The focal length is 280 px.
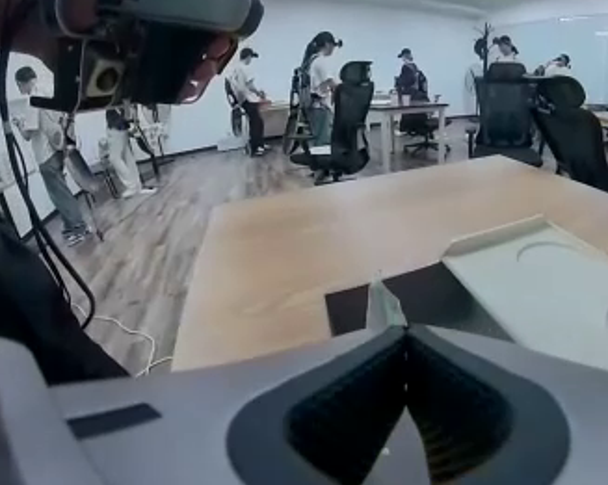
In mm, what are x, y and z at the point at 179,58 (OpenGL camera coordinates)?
(-94, 118, -172)

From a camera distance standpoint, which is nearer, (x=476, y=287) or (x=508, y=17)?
(x=476, y=287)

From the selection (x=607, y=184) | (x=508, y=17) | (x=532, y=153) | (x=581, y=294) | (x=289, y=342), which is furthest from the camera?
(x=508, y=17)

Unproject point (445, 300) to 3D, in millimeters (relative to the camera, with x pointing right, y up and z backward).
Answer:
(134, -62, -254)

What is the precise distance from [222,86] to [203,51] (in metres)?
5.451

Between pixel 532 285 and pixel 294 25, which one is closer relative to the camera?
pixel 532 285

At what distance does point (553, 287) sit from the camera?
17.3 cm

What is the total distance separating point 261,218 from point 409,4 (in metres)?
5.940

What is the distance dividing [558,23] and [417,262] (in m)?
6.282

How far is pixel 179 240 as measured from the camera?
7.876 ft

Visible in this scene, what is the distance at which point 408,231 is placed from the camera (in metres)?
0.435

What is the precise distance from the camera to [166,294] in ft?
5.912

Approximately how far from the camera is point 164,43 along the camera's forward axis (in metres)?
0.157

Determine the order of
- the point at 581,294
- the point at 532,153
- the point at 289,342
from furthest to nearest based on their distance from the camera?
the point at 532,153 > the point at 289,342 > the point at 581,294

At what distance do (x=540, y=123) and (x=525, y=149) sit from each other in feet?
3.125

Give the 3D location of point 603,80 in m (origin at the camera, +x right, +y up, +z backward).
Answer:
(4.936, 2.664, -2.420)

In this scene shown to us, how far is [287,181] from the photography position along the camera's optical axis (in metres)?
3.206

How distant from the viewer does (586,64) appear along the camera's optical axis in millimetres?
2566

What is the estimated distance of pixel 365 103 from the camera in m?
1.908

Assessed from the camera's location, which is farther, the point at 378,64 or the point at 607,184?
the point at 378,64

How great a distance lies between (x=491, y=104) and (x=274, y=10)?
4.380 meters

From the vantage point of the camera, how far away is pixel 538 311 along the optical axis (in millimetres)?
165

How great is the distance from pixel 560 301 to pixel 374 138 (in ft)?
14.691
